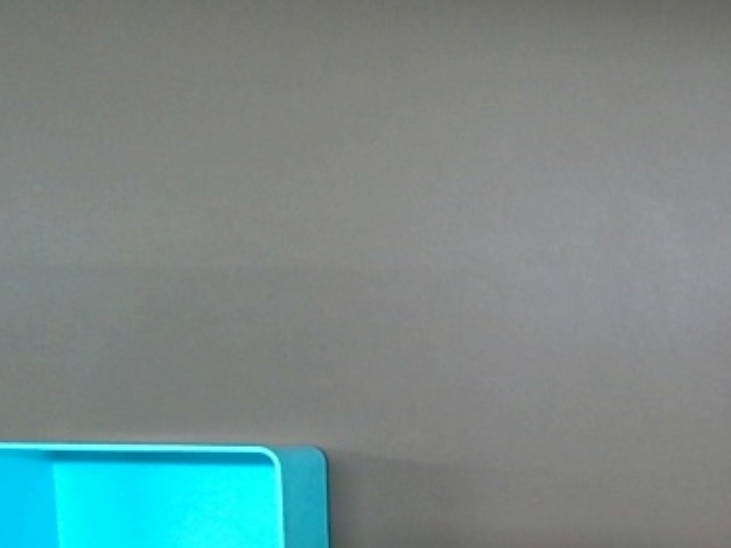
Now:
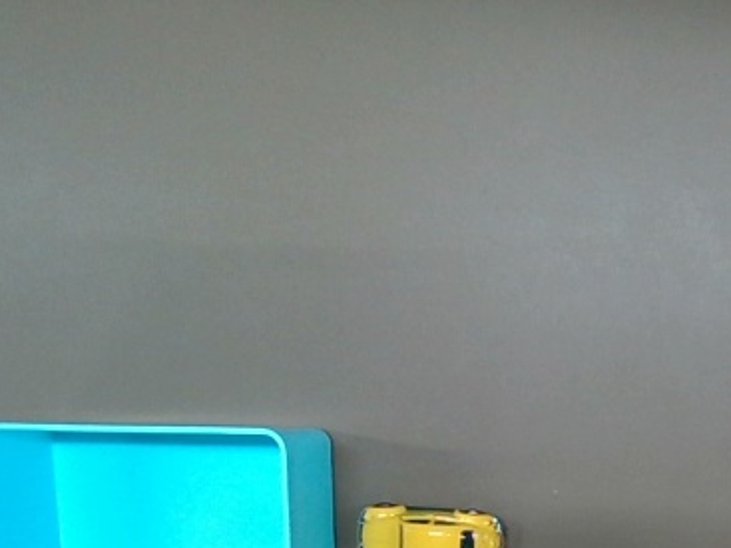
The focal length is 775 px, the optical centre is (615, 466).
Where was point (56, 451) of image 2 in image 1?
[57, 470]
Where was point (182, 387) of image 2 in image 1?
[178, 407]
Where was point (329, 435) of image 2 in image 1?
[323, 452]
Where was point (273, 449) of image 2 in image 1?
[268, 467]
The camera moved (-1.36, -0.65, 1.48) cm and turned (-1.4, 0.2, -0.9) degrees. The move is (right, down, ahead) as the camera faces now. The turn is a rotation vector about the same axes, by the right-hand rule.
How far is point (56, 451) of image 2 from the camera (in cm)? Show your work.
Same point in image 1: (57, 470)
Lens distortion: too large to triangulate
Depth ≈ 60.6 cm
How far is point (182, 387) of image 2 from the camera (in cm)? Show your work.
Same point in image 1: (178, 407)
Lens distortion: small
Without the rotation = (178, 407) rotated by (1.4, -0.2, 0.9) degrees = (175, 381)
Parallax in x = 175 − 182 = -7 px, too small to triangulate
Depth ≈ 59.8 cm
